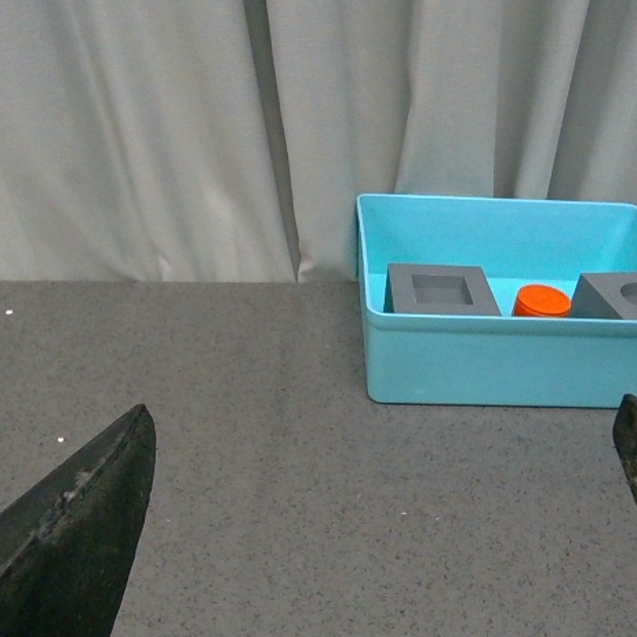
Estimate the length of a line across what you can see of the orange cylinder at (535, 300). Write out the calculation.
Actual span ≈ 5.2 cm
Opposite edges: (516, 300), (570, 300)
Span in pixels = 570 - 516 = 54 px
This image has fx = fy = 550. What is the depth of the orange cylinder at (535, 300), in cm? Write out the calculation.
Distance = focal length · actual span / span in pixels = 550 · 5.2 / 54 = 53.0 cm
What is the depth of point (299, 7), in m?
0.47
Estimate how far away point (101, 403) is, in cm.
47.5
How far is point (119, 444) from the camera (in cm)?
8.4
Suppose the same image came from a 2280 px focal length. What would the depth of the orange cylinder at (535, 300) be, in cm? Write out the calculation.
Distance = focal length · actual span / span in pixels = 2280 · 5.2 / 54 = 219.6 cm
